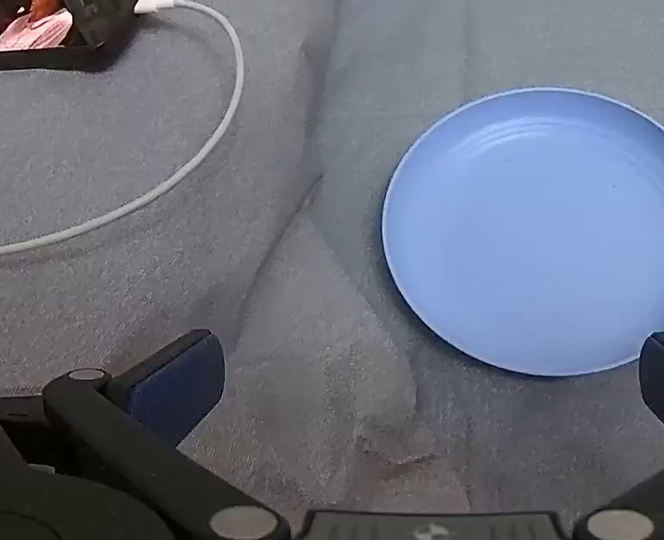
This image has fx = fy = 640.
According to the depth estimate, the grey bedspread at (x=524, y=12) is 46.6 centimeters from the camera.
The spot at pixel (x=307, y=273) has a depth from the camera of 36.8 centimeters.
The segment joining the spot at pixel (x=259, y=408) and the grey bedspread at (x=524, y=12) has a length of 37.2 centimeters.
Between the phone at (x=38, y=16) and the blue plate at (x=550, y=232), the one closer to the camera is the phone.
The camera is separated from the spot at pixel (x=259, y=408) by 28.9 centimeters.
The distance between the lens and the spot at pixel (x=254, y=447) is 27.5 centimeters.
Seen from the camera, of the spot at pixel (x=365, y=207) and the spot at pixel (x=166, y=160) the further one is the spot at pixel (x=365, y=207).
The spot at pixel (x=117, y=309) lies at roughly 26.0 centimeters from the camera.
